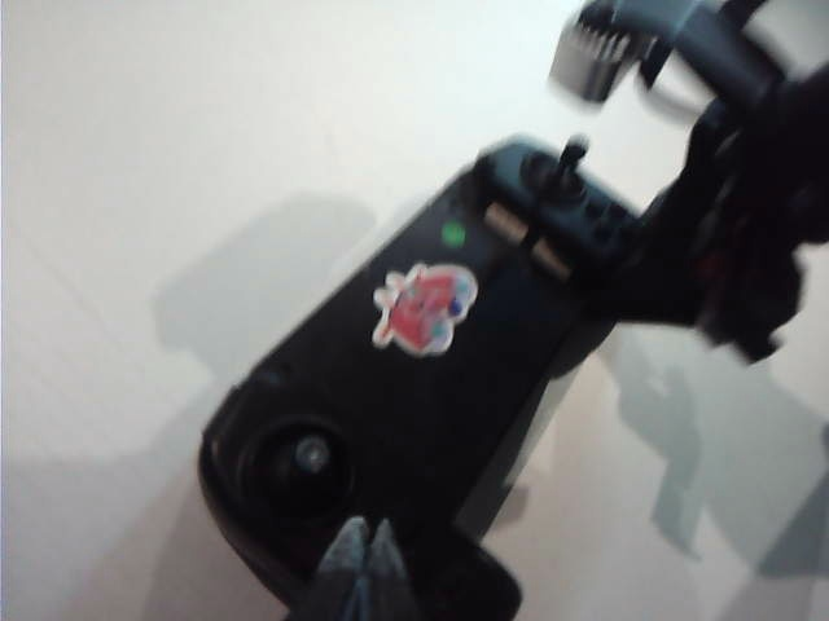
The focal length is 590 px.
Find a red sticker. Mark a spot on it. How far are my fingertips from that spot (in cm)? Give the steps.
Where the fingertips would meet: pixel (367, 547), depth ≈ 9.5 cm
Red sticker: pixel (426, 307), depth ≈ 22.0 cm
Forward = object depth − fingertip depth = 22.0 − 9.5 = 12.5 cm
Right of the fingertips ≈ 1.0 cm
Down from the fingertips ≈ -4.0 cm
Straight-line distance = √(forward² + right² + down²) = √(12.5² + 1.0² + (-4.0)²) = 13.2 cm
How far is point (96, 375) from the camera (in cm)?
19.2
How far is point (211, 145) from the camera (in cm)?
24.9
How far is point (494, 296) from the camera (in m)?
0.233
